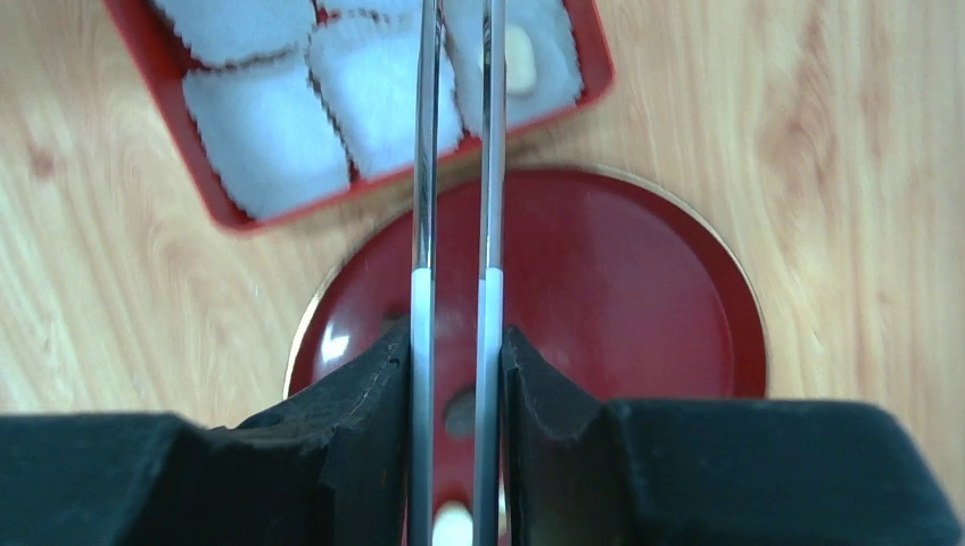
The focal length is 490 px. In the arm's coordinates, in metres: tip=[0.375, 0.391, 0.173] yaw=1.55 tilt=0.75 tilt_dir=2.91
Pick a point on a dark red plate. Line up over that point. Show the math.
Dark red plate: pixel (632, 304)
Going straight down, the gripper lands at: (423, 265)
Error right in the picture ~ 0.134 m
Error up in the picture ~ -0.029 m
Picture right, in the arm's axes = (cos(yaw), sin(yaw)) = (cos(1.55), sin(1.55)) = (0.021, 1.000)
Picture up, in the arm's axes = (-sin(yaw), cos(yaw)) = (-1.000, 0.021)
Move = error right * picture right + error up * picture up = 0.134 * (0.021, 1.000) + (-0.029) * (-1.000, 0.021) = (0.032, 0.133) m
Goal = tip + move = (0.375, 0.391) + (0.032, 0.133) = (0.407, 0.524) m
Distance to move = sqrt(0.032**2 + 0.133**2) = 0.137 m
Already lined up (within 0.02 m)? 0.137 >= 0.02, so no
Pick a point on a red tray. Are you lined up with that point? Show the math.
Red tray: pixel (155, 48)
Going straight down, the gripper lands at: (423, 265)
Error right in the picture ~ -0.128 m
Error up in the picture ~ 0.112 m
Picture right, in the arm's axes = (cos(yaw), sin(yaw)) = (cos(1.55), sin(1.55)) = (0.021, 1.000)
Picture up, in the arm's axes = (-sin(yaw), cos(yaw)) = (-1.000, 0.021)
Move = error right * picture right + error up * picture up = -0.128 * (0.021, 1.000) + 0.112 * (-1.000, 0.021) = (-0.115, -0.126) m
Goal = tip + move = (0.375, 0.391) + (-0.115, -0.126) = (0.260, 0.265) m
Distance to move = sqrt((-0.115)**2 + (-0.126)**2) = 0.171 m
Lined up (within 0.02 m)? 0.171 >= 0.02, so no
